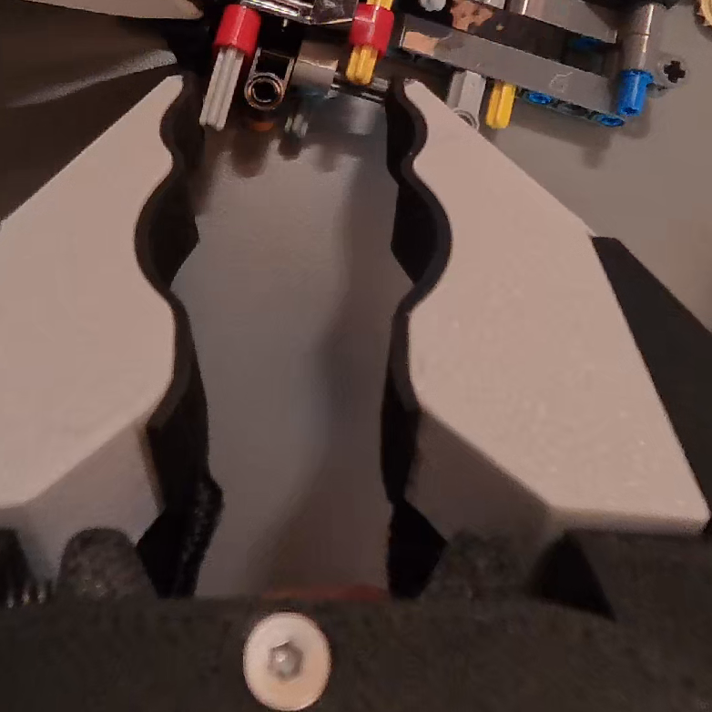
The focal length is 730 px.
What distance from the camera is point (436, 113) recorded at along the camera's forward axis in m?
0.11

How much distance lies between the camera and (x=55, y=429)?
7.1 cm

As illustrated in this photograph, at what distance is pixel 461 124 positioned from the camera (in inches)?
4.41

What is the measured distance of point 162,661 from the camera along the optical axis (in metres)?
0.06

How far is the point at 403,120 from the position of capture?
11.7cm

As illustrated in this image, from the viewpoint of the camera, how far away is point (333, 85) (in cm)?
13.4

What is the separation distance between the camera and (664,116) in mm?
165
